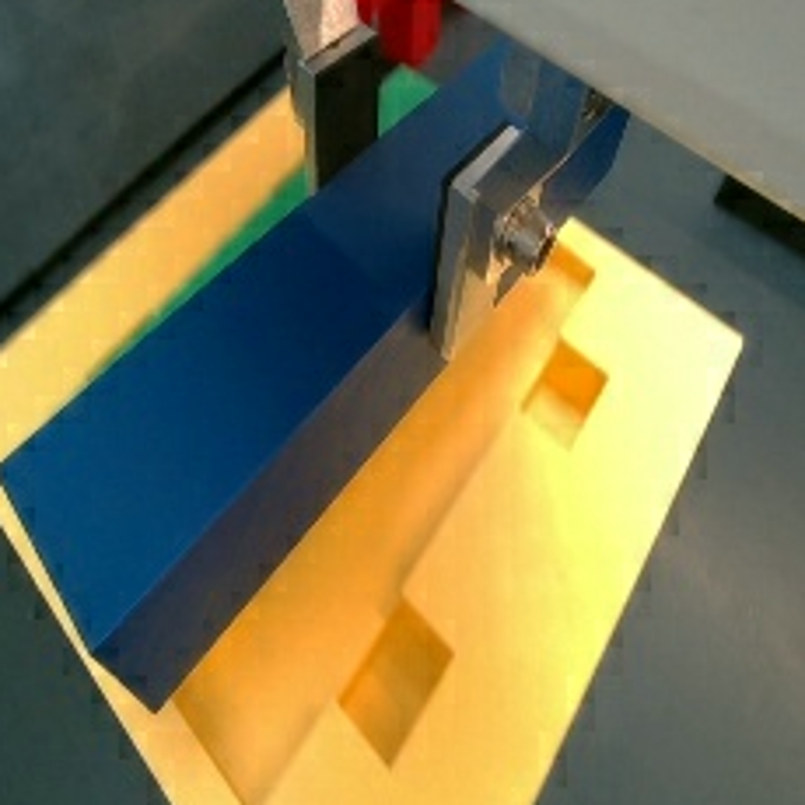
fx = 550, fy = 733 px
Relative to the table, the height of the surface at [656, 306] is 5.3 centimeters.
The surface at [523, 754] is 5.3 centimeters above the table.
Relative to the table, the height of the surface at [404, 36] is 1.6 centimeters.
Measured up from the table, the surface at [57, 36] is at 5.8 centimeters.
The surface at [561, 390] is 3.1 centimeters above the table.
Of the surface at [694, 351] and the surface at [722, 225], the surface at [722, 225] is lower.
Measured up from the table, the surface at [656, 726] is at 0.0 centimeters.
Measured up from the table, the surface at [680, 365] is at 5.3 centimeters.
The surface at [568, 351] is 5.0 centimeters above the table.
